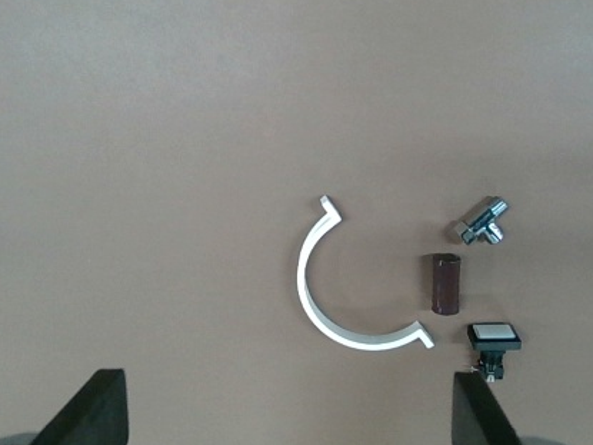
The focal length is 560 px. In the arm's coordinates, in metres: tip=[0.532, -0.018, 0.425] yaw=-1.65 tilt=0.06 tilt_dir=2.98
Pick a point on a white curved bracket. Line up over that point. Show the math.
White curved bracket: pixel (330, 219)
Going straight down, the gripper lands at: (317, 193)
Error right in the image ≈ 0.014 m
Error up in the image ≈ -0.026 m
Image right, in the arm's axes = (cos(yaw), sin(yaw)) = (cos(-1.65), sin(-1.65)) = (-0.079, -0.997)
Image up, in the arm's axes = (-sin(yaw), cos(yaw)) = (0.997, -0.079)
Move = error right × image right + error up × image up = 0.014 × (-0.079, -0.997) + (-0.026) × (0.997, -0.079) = (-0.027, -0.012) m
New position = tip + move = (0.532, -0.018) + (-0.027, -0.012) = (0.505, -0.030) m
Distance to move = √((-0.027)² + (-0.012)²) = 0.030 m
Lined up to begin with (within 0.02 m)? 0.030 ≥ 0.02, so no
